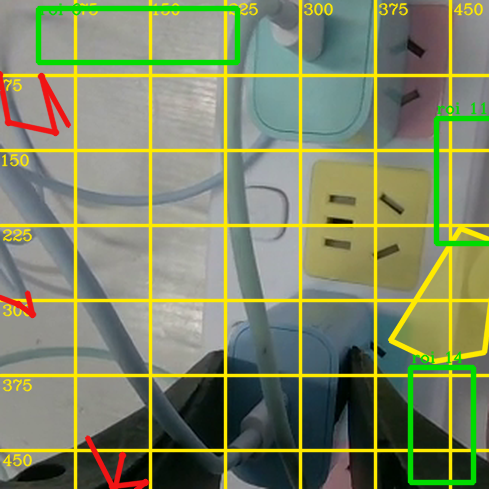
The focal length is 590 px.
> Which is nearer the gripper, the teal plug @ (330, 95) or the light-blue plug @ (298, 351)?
The light-blue plug — that one's closer.
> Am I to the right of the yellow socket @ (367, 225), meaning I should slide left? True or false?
false
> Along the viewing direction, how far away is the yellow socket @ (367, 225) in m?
Estimated at 0.167 m.
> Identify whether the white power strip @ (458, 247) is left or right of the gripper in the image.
My answer: right.
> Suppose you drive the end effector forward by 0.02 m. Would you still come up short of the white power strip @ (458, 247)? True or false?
true
